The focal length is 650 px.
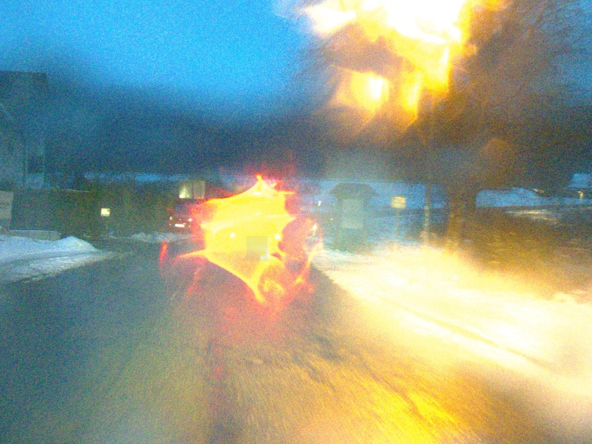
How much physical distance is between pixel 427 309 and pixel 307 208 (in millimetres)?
33290

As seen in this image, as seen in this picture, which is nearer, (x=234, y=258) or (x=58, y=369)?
(x=58, y=369)

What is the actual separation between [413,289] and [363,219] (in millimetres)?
14764

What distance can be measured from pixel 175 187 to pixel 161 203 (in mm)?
10754

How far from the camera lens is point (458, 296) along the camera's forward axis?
38.7 feet

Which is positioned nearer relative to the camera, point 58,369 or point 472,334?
point 58,369

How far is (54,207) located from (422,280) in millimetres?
18456

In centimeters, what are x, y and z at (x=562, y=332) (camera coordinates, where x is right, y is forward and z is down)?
(339, 830, 134)

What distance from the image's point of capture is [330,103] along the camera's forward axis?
18879 millimetres

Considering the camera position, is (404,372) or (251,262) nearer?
(404,372)

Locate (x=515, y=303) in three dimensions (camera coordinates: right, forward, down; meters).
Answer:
(3.53, 10.43, 1.25)

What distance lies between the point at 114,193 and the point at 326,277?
14.7m

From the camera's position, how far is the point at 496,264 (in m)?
13.8

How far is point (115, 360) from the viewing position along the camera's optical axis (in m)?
6.94

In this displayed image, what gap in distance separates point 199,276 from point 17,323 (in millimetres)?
8220

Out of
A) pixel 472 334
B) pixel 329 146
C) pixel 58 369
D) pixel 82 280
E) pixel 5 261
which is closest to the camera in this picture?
pixel 58 369

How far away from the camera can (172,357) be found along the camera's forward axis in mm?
7267

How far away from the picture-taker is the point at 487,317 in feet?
30.9

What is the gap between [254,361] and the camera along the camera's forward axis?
24.3ft

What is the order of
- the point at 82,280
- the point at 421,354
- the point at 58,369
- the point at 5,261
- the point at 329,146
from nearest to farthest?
the point at 58,369, the point at 421,354, the point at 5,261, the point at 329,146, the point at 82,280

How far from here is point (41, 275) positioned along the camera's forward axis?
50.3 feet

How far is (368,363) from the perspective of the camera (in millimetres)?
6907

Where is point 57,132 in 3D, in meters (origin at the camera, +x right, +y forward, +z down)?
(-14.66, 39.66, -5.23)
